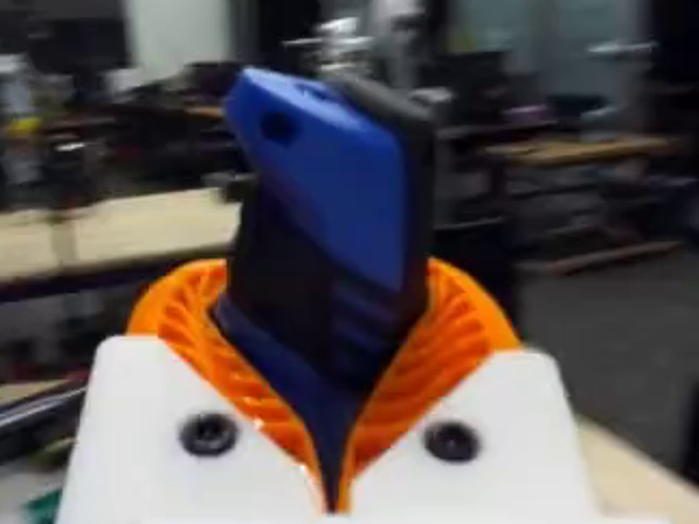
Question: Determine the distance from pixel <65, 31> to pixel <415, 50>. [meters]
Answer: about 2.579 meters

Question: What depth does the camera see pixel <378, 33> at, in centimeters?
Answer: about 451.9 centimeters

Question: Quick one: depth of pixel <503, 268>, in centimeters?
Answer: about 207.8 centimeters

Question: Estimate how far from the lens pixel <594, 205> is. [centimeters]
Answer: about 497.5 centimeters

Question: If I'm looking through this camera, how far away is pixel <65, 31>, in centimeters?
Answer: about 542.9 centimeters

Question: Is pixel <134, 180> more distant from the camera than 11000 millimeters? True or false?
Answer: false

